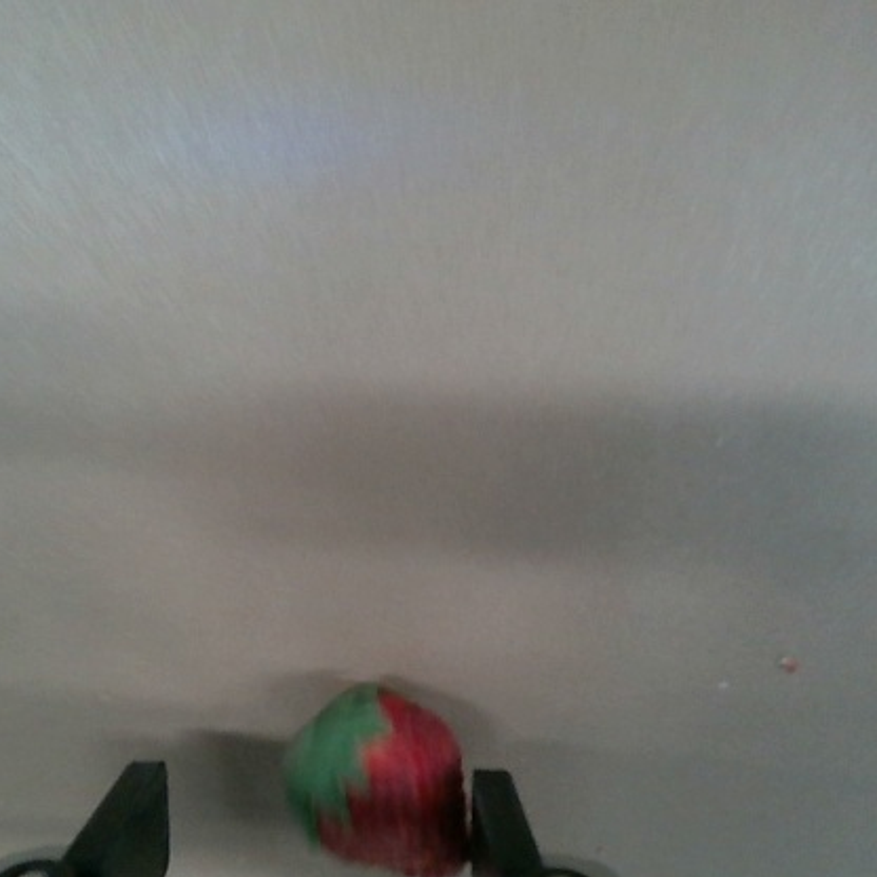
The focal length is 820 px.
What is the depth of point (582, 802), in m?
0.166
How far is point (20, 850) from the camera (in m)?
0.171
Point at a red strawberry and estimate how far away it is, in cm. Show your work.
Location: (374, 768)
Opposite edges: (375, 686), (375, 865)
Size in the image = 865 - 686 = 179 px
Physical size ≈ 3.2 cm
Distance = focal length × physical size / size in the image = 820 × 3.2 / 179 = 14.7 cm
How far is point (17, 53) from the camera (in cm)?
13.3
